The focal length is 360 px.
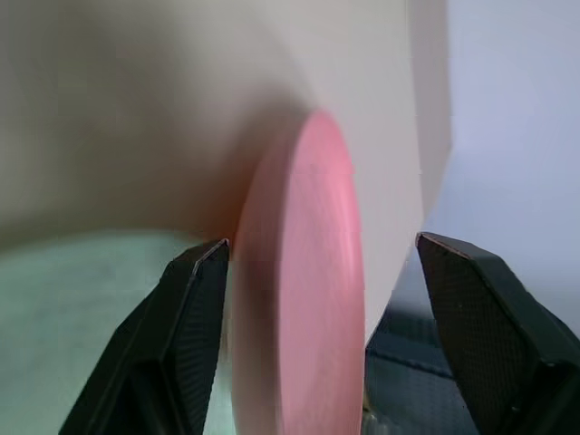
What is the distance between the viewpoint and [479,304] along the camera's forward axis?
72 millimetres

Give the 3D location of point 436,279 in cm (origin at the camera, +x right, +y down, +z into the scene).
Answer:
(3.8, 1.6, 9.0)

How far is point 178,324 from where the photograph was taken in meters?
0.063

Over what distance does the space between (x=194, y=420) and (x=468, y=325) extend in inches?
2.34

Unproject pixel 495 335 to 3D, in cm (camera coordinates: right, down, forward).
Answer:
(4.0, 2.3, 6.7)

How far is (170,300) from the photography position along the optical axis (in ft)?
0.222

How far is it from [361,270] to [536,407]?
22.1 cm

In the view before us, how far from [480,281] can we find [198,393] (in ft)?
0.202

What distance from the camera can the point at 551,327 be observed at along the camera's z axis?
0.199 feet

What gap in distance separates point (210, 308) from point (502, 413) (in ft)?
0.201

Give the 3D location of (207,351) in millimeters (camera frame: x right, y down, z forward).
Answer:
(-17, 29, 78)

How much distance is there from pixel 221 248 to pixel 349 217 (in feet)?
0.592

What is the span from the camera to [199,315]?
7.3 cm

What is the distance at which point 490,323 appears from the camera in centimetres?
6.9

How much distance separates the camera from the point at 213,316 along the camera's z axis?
3.30 inches

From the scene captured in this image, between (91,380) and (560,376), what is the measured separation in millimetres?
76

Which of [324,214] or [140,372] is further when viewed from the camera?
[324,214]

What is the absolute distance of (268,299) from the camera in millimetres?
94

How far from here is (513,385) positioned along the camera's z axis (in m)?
0.063
